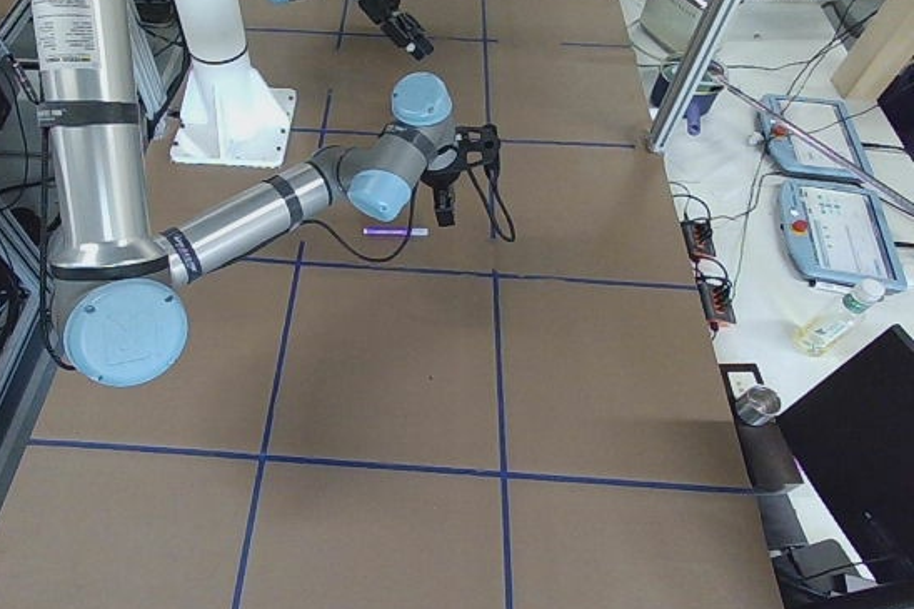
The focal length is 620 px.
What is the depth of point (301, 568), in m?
0.927
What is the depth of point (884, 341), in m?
0.782
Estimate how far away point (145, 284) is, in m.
0.610
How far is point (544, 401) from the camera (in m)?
1.083
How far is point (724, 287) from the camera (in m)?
1.287
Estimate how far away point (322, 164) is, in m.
0.897
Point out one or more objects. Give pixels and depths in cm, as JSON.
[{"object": "purple highlighter pen", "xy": [384, 232], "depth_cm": 129.2}, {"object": "small metal cup", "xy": [758, 406], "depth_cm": 108.6}, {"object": "clear plastic bottle", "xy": [818, 334], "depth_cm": 120.8}, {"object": "orange black connector strip", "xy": [718, 296], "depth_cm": 128.1}, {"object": "black monitor", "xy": [851, 437], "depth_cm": 85.8}]
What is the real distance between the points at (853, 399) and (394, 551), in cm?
67.9
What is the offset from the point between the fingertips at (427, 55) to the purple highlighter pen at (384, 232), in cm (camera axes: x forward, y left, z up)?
-5.4, 9.5, -39.1
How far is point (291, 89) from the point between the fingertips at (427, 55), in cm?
39.0
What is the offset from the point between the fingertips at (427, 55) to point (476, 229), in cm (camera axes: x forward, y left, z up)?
-3.7, -10.0, -38.2
